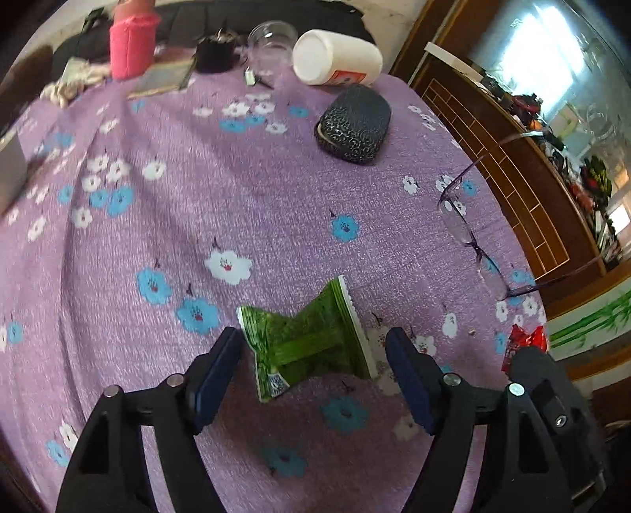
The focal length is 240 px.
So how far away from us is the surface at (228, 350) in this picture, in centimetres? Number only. 9.7
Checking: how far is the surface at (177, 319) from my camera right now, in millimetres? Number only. 116
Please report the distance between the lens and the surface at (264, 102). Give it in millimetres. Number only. 221
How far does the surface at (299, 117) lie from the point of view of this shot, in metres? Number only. 0.222
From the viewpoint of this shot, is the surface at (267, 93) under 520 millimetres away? yes
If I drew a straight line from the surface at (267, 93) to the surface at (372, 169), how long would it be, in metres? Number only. 0.160
